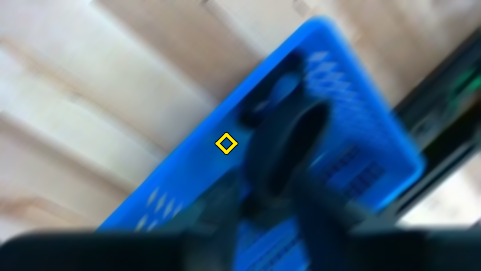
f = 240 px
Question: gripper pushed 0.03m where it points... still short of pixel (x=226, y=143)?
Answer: Yep.

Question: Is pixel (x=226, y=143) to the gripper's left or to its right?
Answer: Left.

